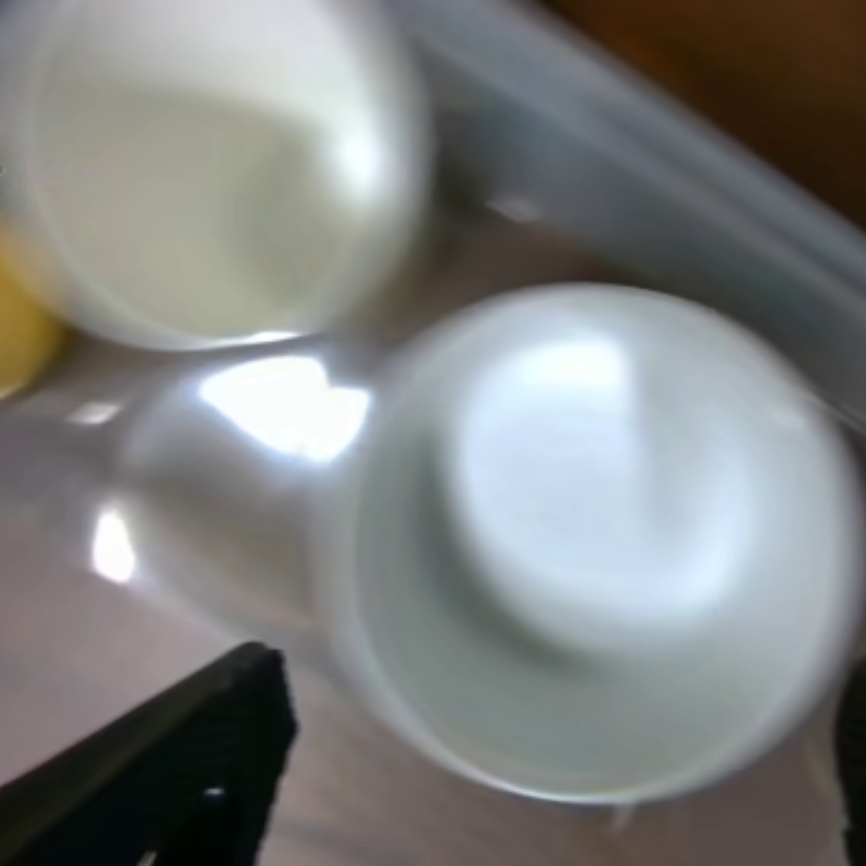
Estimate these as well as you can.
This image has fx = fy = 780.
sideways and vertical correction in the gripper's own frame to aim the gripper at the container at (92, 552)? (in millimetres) 143 mm left, 63 mm down
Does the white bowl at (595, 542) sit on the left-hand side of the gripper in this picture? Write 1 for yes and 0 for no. 0
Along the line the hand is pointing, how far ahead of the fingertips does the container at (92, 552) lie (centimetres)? 12.9 cm
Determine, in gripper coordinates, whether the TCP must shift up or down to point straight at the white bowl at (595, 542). down
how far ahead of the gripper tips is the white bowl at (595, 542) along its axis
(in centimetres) 11.1 cm
